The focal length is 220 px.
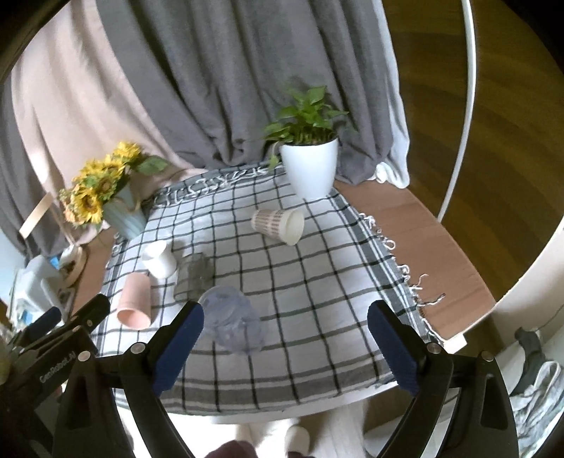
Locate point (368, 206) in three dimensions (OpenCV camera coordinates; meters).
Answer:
(0.206, -0.088, 0.505)

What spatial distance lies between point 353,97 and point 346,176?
9.03 inches

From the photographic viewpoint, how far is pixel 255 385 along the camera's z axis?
26.9 centimetres

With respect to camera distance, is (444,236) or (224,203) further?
(224,203)

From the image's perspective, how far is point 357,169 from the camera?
0.55m

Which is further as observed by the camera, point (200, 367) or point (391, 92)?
point (391, 92)

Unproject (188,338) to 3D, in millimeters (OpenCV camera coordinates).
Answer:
(-48, 48, 93)

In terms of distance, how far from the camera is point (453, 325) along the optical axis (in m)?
0.27

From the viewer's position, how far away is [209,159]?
0.60 m

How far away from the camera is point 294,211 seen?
16.84 inches

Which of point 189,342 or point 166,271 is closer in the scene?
point 189,342

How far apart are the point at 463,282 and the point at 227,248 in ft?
1.68

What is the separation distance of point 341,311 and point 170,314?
0.32 metres

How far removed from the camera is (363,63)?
13.62 inches

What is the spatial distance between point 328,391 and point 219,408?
0.537ft

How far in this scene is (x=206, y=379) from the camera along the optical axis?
10.95 inches

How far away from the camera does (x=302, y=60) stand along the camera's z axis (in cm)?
37.9

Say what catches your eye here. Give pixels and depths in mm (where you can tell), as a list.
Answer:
- round tabletop (416, 218): 455 mm
- patterned paper cup (279, 221): 414 mm
- clear plastic cup (231, 321)
- potted green plant (310, 166): 464 mm
